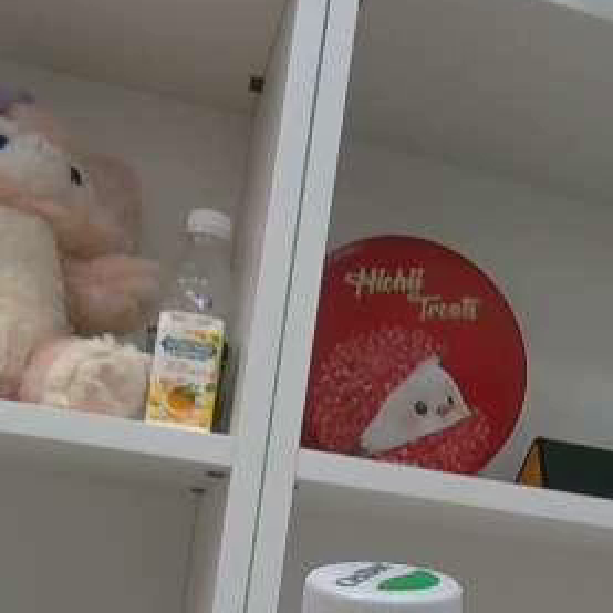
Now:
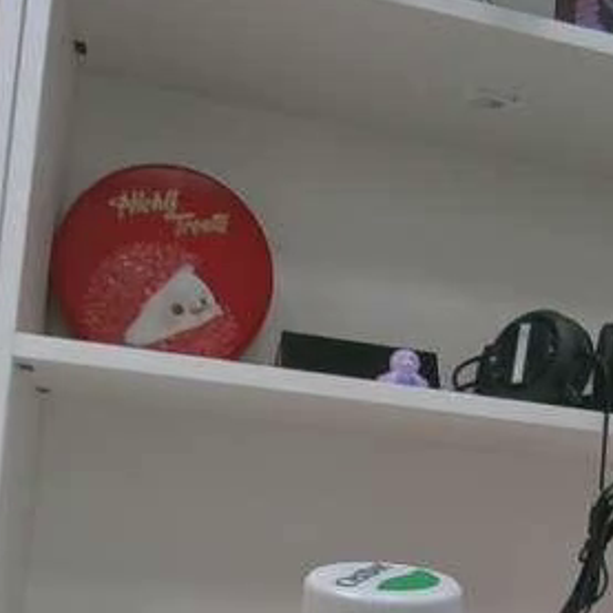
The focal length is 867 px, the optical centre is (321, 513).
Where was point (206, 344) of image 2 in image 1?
[453, 450]
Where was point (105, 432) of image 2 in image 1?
[310, 547]
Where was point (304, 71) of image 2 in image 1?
[572, 137]
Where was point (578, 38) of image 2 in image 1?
out of view
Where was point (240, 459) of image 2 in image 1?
[462, 581]
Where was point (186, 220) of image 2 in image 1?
[432, 302]
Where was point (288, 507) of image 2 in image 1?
out of view
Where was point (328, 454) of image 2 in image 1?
[559, 577]
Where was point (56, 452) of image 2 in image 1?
hidden
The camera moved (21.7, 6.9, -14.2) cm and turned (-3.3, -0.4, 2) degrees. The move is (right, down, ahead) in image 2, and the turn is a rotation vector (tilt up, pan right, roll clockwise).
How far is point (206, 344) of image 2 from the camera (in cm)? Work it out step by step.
Same point in image 1: (453, 450)
Lens distortion: small
With the camera's turn undone = (453, 450) rotated by (3.3, 0.4, -2) degrees = (457, 395)
Shift in x = 457 - 206 = 251 px
Pixels from centre = 457 - 321 = 136 px
Depth = (focal length * move right - pixels from centre * move ahead) / shift = (867 * 21.7 - 136 * (-14.2)) / 251 = (18813.9 - (-1931.2)) / 251 = 20745.1 / 251 = 82.6 cm
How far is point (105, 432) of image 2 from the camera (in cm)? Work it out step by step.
Same point in image 1: (310, 547)
Lens distortion: small
With the camera's turn undone = (310, 547) rotated by (3.3, 0.4, -2) degrees = (316, 497)
Shift in x = 316 - 105 = 211 px
Pixels from centre = 316 - 321 = -5 px
Depth = (focal length * move right - pixels from centre * move ahead) / shift = (867 * 21.7 - (-5) * (-14.2)) / 211 = (18813.9 - 71) / 211 = 18742.9 / 211 = 88.8 cm
